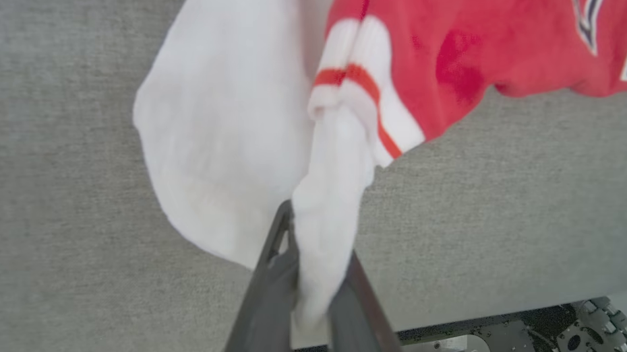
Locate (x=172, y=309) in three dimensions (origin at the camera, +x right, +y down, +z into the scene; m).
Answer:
(-0.058, 0.056, 0.139)

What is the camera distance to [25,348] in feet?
0.450

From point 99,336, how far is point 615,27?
0.239 metres

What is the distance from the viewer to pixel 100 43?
0.335ft

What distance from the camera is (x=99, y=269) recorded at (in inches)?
5.03

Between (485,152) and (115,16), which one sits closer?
(115,16)

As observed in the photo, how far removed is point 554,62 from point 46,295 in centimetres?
20.9

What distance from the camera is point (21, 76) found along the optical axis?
0.101 meters

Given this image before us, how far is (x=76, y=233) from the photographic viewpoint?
121 millimetres

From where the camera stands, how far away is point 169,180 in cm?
11.7

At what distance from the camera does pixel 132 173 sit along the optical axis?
0.117 meters

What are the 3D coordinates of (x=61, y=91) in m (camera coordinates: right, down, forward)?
(-0.082, -0.028, 0.104)

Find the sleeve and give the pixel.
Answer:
[236, 108]

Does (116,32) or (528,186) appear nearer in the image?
(116,32)

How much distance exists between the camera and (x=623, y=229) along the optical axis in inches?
6.90

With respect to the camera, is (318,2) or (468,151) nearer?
(318,2)

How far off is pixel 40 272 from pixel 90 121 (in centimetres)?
6.5

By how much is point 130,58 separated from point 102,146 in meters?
0.032
